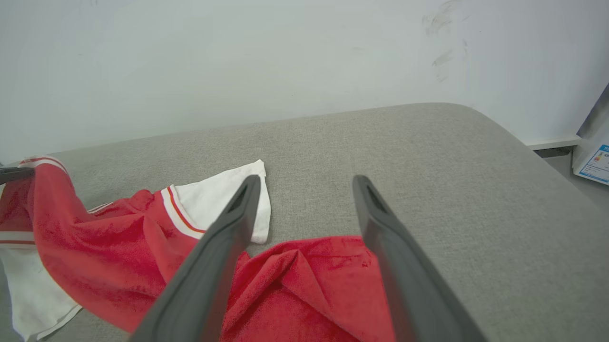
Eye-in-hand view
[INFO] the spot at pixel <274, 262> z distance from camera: 18.0 cm.
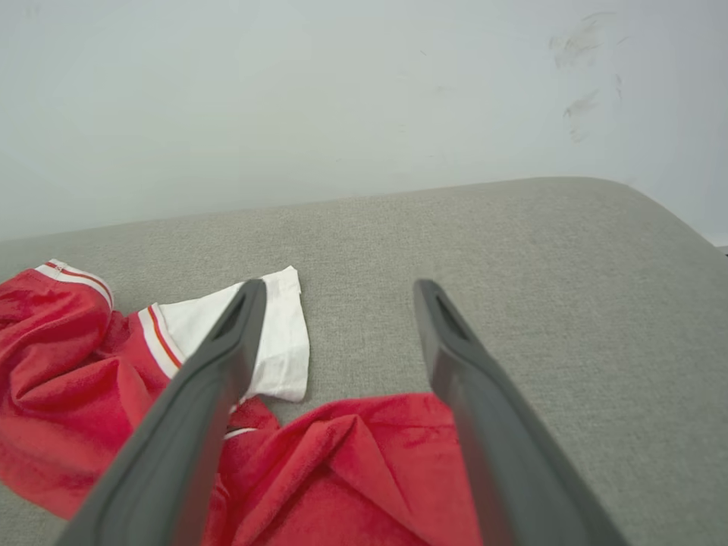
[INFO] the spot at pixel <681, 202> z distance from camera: 67.8 cm.
